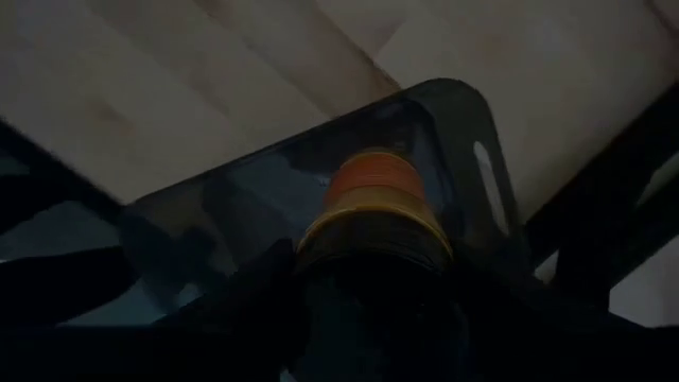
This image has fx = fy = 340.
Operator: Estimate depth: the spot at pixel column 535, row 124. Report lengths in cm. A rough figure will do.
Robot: 24 centimetres
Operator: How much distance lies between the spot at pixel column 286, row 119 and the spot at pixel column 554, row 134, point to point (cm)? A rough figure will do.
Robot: 19 centimetres
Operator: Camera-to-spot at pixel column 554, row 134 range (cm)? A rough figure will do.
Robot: 24 centimetres
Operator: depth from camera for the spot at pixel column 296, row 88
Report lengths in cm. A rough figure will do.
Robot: 23 centimetres
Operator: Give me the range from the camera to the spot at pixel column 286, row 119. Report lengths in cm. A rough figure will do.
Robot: 24 centimetres
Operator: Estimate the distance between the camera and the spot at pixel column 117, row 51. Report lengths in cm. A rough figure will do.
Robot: 22 centimetres
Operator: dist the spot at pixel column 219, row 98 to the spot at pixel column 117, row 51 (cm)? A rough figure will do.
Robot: 7 centimetres
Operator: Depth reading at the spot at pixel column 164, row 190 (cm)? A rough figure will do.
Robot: 25 centimetres
